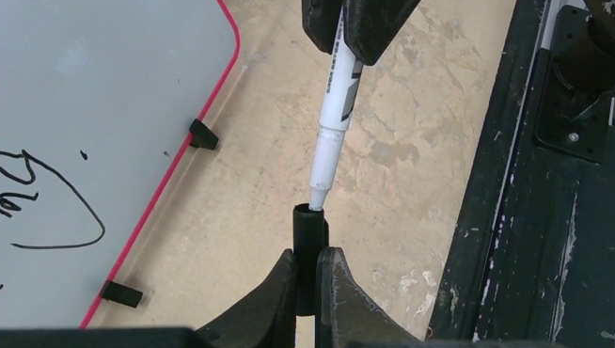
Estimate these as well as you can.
The camera sees the spot at (x=489, y=26) at a depth of 45.4 cm.
The vector from the spot at (x=261, y=193) to the spot at (x=19, y=110) has a length of 18.4 cm.
From the look of it, the spot at (x=572, y=345) is 30.3 cm from the camera.
For the spot at (x=19, y=110) versus the spot at (x=413, y=3), closer to the camera is the spot at (x=413, y=3).
As the crow flies, the spot at (x=413, y=3) to the spot at (x=418, y=13) is 38.3 cm.
The z-distance from the camera to the spot at (x=101, y=210) is 29.9 cm.
Taking depth into account, the spot at (x=101, y=210) and the spot at (x=572, y=345) are 37.8 cm apart.
